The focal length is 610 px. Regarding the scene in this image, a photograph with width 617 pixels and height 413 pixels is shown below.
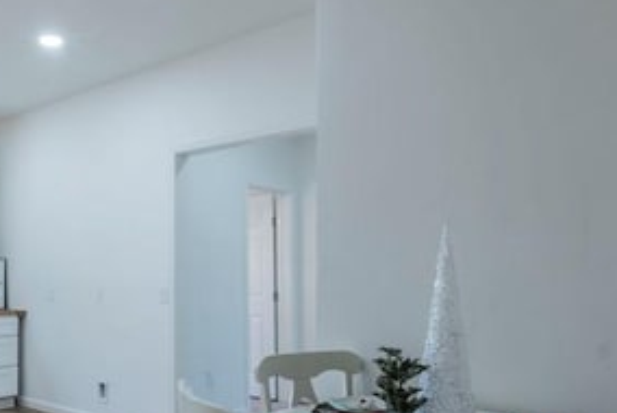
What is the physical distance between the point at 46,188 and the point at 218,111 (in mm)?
2014

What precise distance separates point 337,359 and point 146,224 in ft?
8.26

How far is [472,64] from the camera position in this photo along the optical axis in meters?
2.41

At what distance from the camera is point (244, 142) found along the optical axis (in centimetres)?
416

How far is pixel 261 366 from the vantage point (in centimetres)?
221

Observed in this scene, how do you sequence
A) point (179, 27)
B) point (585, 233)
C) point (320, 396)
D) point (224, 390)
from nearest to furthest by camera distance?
1. point (585, 233)
2. point (320, 396)
3. point (179, 27)
4. point (224, 390)

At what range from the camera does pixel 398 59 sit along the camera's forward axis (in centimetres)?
256

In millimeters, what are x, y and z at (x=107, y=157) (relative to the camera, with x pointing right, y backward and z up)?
(-1628, -4790, 404)

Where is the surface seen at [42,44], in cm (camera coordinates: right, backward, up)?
(-178, -395, 109)

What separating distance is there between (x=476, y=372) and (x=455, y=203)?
0.60m

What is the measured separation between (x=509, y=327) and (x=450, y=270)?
599 millimetres

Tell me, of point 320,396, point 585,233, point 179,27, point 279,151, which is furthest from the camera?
point 279,151

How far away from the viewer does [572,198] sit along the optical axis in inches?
86.5

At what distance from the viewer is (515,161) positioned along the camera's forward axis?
90.6 inches

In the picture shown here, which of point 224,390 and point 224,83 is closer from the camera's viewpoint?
point 224,83

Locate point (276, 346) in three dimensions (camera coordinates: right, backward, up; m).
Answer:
(-0.34, -6.18, -1.43)

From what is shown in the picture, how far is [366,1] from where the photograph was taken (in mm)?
2647

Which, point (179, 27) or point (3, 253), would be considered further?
point (3, 253)

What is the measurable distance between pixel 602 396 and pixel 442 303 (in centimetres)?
71

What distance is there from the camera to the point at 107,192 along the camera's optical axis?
15.6ft

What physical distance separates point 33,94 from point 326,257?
11.7ft

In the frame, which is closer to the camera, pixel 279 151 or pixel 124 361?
pixel 124 361

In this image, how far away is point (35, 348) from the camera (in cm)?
507
